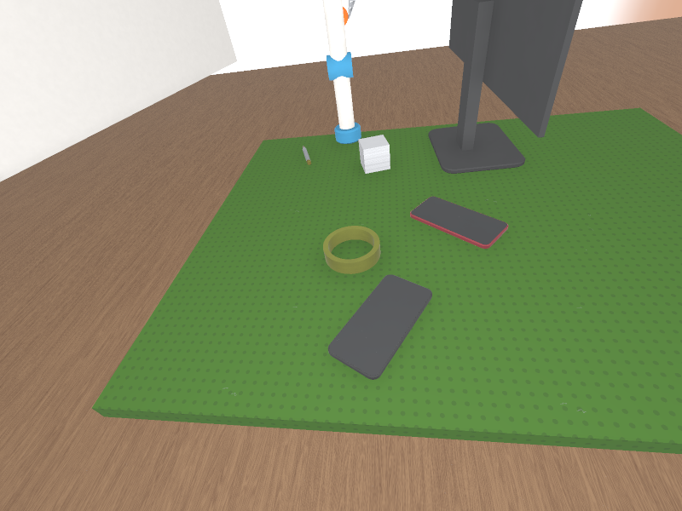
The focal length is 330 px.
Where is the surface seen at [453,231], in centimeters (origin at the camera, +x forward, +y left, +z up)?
(55.6, -18.8, 4.1)

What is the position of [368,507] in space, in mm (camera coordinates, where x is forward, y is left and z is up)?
(860, -72, -650)

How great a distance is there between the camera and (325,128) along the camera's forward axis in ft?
9.134

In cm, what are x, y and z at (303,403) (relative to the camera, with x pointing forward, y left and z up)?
(38.2, 4.4, -17.0)

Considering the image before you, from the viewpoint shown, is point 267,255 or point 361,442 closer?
point 267,255

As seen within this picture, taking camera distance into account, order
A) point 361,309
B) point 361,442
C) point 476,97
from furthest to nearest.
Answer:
point 361,442
point 476,97
point 361,309

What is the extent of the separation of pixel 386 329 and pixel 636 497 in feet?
2.953

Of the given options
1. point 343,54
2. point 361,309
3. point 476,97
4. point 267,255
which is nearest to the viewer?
point 361,309

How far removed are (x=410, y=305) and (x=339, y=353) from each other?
0.387 feet

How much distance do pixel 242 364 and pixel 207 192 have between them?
79.69 inches

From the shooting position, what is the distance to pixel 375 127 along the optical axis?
2660mm

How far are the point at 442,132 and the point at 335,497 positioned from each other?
991mm

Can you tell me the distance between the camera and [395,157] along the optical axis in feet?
2.588

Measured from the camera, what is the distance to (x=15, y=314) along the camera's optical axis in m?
1.581

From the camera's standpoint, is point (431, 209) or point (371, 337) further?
point (431, 209)

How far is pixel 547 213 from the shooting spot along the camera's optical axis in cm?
57.1

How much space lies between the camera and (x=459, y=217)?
22.85 inches

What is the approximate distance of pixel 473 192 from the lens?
25.41 inches

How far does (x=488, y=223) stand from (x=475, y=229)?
1.12 inches

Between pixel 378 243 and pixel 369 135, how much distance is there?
477 millimetres

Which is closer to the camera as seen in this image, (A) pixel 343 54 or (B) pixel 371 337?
(B) pixel 371 337

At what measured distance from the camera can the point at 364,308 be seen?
46.1cm

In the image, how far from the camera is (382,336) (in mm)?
424
